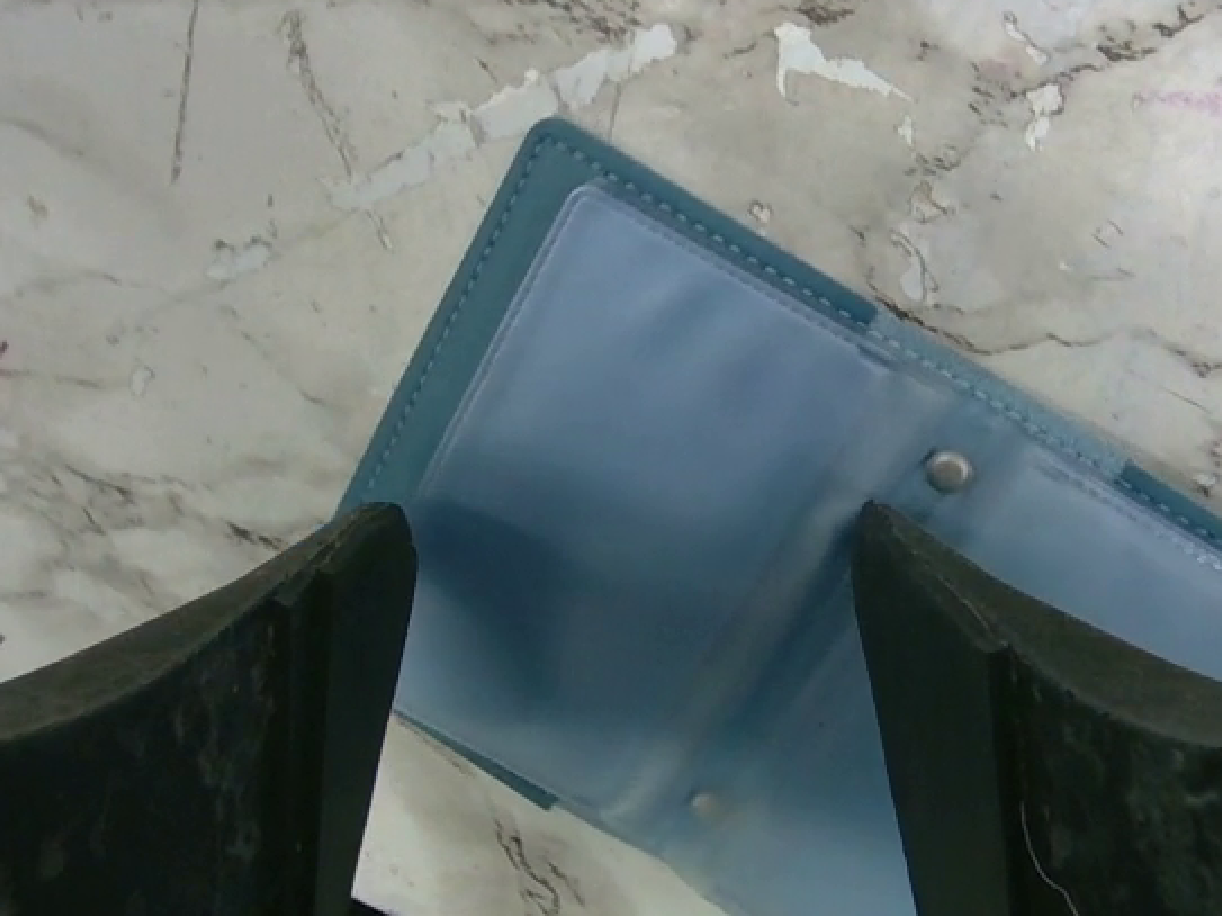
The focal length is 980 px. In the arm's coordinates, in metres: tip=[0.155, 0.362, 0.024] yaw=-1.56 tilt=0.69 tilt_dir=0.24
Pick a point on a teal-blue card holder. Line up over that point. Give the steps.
Teal-blue card holder: at (716, 467)
Going straight down, the gripper lands at: (641, 510)
Offset right in the image ~ 0.012 m
Offset up in the image ~ 0.008 m
Image right, in the arm's axes = (cos(yaw), sin(yaw)) = (cos(-1.56), sin(-1.56)) = (0.011, -1.000)
Image up, in the arm's axes = (-sin(yaw), cos(yaw)) = (1.000, 0.011)
Move = offset right * image right + offset up * image up = 0.012 * (0.011, -1.000) + 0.008 * (1.000, 0.011) = (0.008, -0.012) m
Goal = tip + move = (0.155, 0.362) + (0.008, -0.012) = (0.163, 0.350) m
Distance to move = sqrt(0.008**2 + (-0.012)**2) = 0.014 m
Lined up before moving (within 0.02 m)? 0.014 < 0.02, so yes
